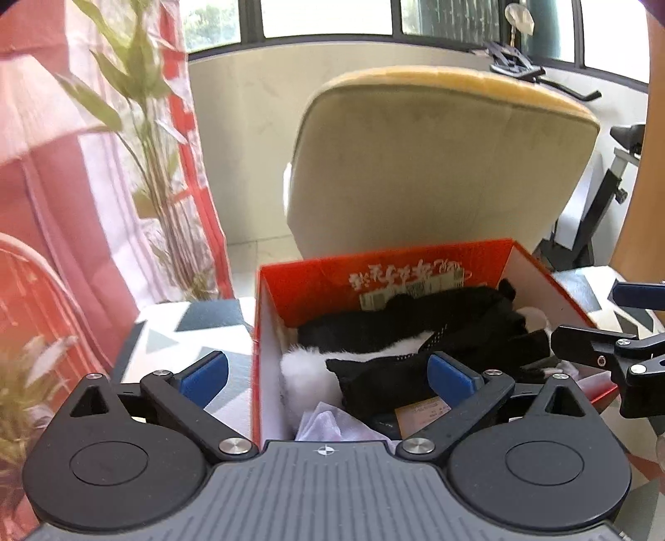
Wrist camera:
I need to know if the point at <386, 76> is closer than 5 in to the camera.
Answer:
No.
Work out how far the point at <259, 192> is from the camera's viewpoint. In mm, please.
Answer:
About 1571 mm.
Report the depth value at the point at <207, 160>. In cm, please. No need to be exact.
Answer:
That's 140 cm.
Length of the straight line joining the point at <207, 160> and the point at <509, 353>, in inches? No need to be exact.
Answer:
I get 61 in.
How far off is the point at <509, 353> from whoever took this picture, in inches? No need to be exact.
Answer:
Roughly 9 in from the viewpoint.
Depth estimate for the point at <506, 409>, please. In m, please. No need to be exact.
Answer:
Roughly 0.08 m from the viewpoint.
